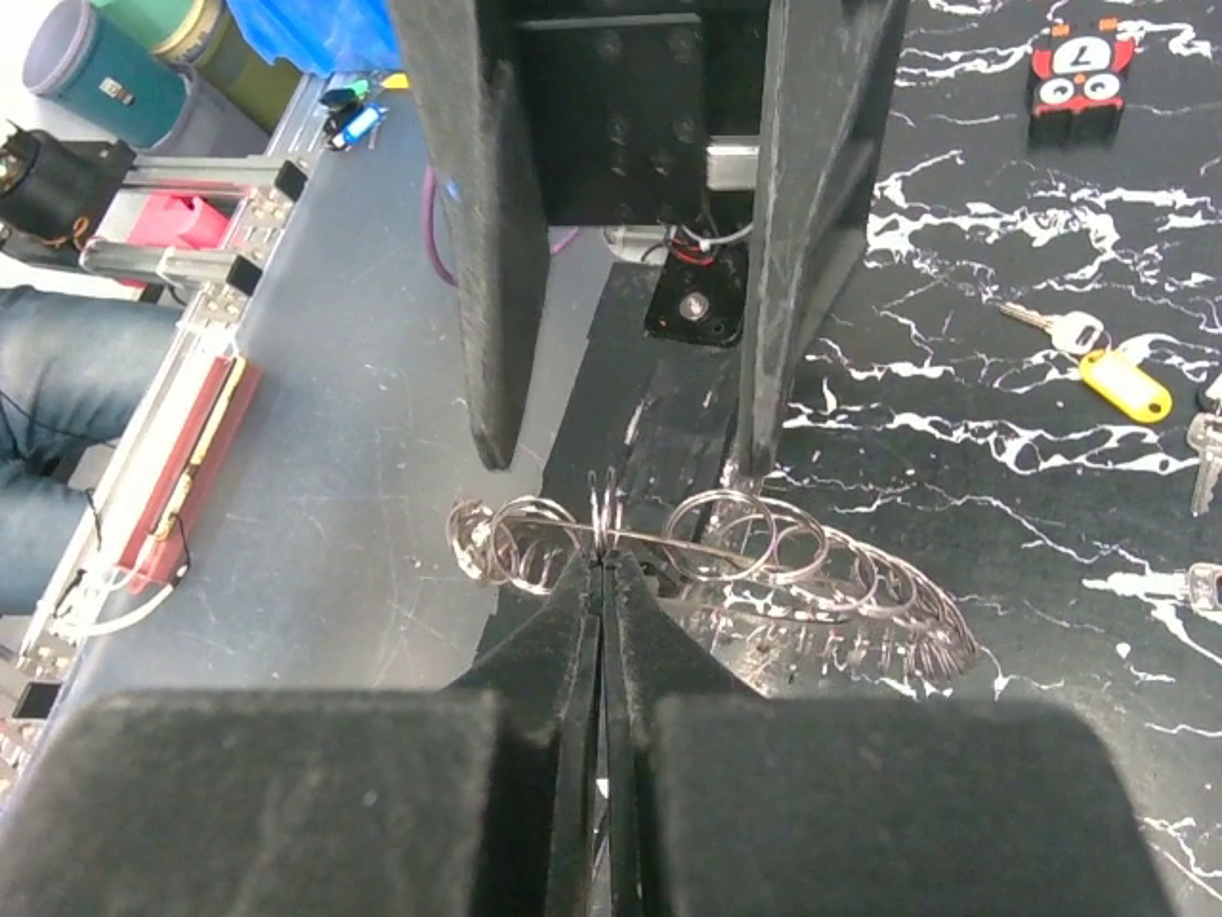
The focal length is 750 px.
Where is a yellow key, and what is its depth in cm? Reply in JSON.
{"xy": [1110, 371], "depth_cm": 39.9}
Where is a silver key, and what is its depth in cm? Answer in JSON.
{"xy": [1075, 333], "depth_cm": 41.5}
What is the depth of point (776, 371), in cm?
12.6
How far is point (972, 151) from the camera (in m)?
0.477
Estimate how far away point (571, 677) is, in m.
0.084
